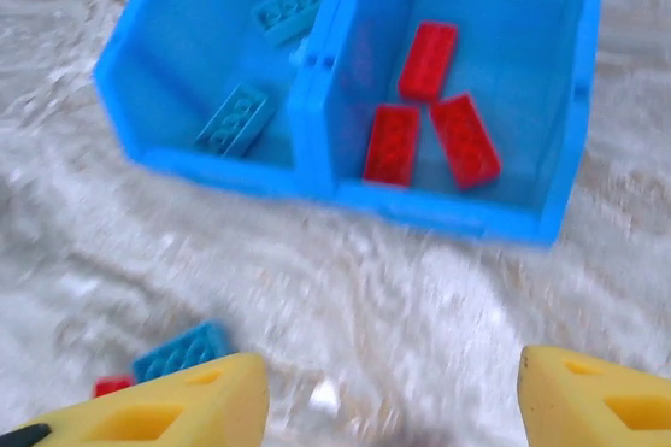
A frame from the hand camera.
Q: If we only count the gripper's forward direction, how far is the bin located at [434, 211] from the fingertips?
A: 7.5 in.
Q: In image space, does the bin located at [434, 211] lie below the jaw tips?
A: Nope.
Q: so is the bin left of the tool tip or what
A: Nope.
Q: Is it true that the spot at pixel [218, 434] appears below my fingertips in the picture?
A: Yep.
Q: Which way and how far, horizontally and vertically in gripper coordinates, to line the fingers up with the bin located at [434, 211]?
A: Right: 1.1 in, then down: 2.5 in.
